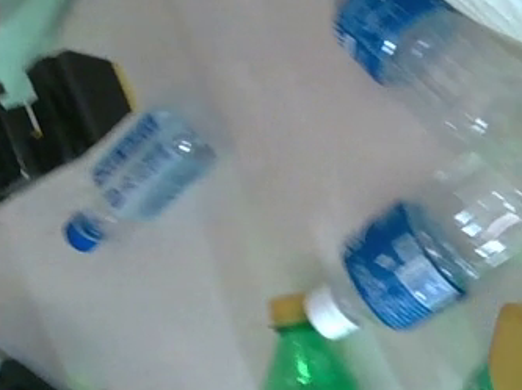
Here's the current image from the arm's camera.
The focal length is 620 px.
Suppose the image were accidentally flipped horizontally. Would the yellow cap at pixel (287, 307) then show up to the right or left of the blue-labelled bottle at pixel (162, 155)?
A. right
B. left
B
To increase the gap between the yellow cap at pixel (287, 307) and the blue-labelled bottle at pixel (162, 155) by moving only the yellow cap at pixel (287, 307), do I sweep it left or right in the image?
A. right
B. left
A
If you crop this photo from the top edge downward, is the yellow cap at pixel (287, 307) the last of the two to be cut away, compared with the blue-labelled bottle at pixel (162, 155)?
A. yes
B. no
A
